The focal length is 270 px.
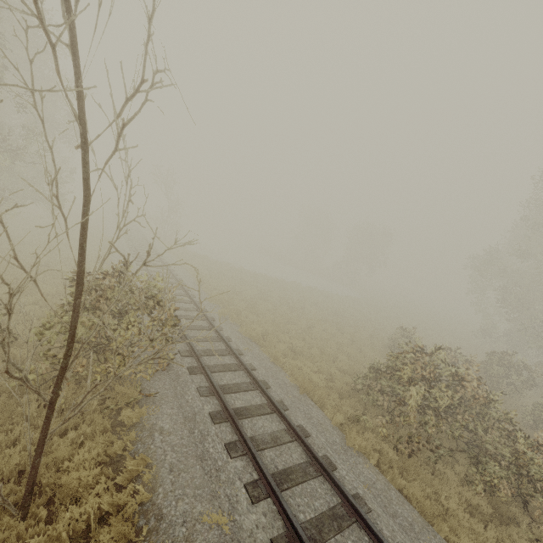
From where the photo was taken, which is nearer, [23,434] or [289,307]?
[23,434]

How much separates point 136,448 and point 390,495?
6.18 m

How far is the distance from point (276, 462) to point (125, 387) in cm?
422

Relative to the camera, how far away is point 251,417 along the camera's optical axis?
297 inches

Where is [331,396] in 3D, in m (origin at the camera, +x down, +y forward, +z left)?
(4.87, 10.57, -2.33)

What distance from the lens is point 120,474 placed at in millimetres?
5371

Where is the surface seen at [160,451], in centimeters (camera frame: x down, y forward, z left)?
(393, 591, 241)

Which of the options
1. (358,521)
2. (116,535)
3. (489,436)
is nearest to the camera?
(116,535)

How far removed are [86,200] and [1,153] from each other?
13.7 metres

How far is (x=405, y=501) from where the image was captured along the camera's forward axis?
265 inches

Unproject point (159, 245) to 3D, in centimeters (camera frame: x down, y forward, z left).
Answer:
(-263, 2762, 1135)

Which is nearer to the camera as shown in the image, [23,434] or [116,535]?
[116,535]

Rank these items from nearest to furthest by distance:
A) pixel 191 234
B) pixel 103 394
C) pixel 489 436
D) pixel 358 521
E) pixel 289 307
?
pixel 358 521
pixel 103 394
pixel 489 436
pixel 289 307
pixel 191 234

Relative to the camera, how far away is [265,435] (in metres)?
7.00

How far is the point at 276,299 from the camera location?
22484 millimetres

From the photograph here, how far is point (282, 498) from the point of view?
17.5ft

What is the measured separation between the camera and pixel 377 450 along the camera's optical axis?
862cm

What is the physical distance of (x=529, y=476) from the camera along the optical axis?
24.3 ft

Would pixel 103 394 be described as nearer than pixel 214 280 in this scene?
Yes

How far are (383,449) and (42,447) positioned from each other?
8529 millimetres

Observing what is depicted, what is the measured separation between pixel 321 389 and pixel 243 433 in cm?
459

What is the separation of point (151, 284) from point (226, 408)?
398 centimetres

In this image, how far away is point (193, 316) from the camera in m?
12.9
